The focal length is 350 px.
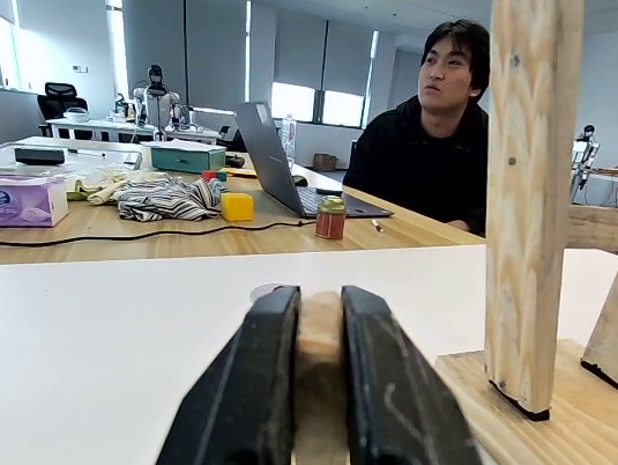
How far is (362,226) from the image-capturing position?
2.069 ft

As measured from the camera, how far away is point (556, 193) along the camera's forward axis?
0.16 meters

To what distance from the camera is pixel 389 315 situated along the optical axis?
3.01 inches

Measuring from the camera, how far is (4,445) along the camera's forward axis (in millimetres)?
157

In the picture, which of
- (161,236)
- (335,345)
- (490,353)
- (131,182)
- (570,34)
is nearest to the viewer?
(335,345)

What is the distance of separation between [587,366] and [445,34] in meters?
0.91

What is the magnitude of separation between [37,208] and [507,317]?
1.733 ft

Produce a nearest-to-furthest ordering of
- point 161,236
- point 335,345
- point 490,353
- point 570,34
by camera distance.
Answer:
point 335,345, point 570,34, point 490,353, point 161,236

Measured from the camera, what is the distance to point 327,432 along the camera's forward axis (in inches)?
2.93

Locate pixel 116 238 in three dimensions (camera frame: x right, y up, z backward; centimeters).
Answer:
(-23.5, -0.9, -42.9)

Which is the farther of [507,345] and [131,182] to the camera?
[131,182]

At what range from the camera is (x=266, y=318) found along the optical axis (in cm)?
7.6

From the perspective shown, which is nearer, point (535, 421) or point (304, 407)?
point (304, 407)

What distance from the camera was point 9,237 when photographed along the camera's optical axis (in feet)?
1.33

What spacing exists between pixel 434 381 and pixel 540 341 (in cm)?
14.9

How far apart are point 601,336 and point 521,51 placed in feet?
0.65

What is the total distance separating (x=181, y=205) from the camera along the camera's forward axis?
56.3 centimetres

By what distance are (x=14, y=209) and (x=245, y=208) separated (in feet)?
0.98

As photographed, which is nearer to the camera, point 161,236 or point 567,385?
point 567,385

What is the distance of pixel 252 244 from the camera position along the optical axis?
0.48 metres

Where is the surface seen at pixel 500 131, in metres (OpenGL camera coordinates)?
(0.091, 0.048, -0.171)

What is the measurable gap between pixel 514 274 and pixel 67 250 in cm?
42.6

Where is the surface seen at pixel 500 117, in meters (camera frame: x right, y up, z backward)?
(0.091, 0.054, -0.170)
